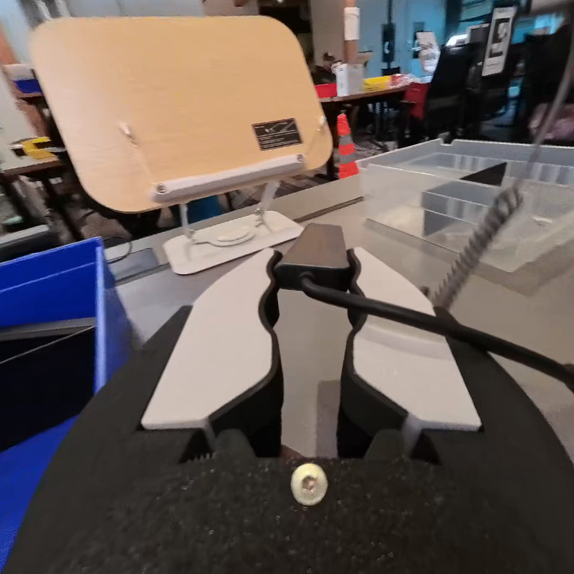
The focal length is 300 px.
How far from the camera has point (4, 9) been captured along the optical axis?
13.660 feet

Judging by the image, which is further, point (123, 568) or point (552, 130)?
point (552, 130)

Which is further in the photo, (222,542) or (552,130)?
(552,130)

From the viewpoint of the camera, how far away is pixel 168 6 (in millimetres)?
4988

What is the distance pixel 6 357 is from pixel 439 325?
0.380 m

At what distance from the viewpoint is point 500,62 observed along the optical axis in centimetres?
140.1

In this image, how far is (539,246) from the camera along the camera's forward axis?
0.300 meters

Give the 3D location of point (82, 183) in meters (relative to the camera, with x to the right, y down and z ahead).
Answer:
(-0.232, -0.121, 0.364)

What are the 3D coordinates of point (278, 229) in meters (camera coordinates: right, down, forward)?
(-0.012, -0.109, 0.548)

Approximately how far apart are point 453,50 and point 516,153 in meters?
2.595

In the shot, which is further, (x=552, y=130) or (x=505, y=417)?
(x=552, y=130)

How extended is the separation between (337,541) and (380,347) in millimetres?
43

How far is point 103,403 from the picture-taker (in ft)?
0.232

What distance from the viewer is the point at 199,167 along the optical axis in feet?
1.319

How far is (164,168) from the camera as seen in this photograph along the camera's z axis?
389mm

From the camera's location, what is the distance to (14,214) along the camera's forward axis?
3.251m

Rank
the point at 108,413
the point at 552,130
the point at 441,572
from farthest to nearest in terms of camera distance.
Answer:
the point at 552,130 > the point at 108,413 > the point at 441,572

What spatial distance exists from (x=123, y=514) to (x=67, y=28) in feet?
1.683

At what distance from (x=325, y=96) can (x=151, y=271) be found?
284.1 centimetres

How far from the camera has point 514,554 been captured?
4.0 cm

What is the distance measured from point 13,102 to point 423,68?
5493mm

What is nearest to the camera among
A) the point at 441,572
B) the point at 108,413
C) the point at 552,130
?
the point at 441,572

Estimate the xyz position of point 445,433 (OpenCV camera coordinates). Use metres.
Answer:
(0.032, 0.029, 0.059)
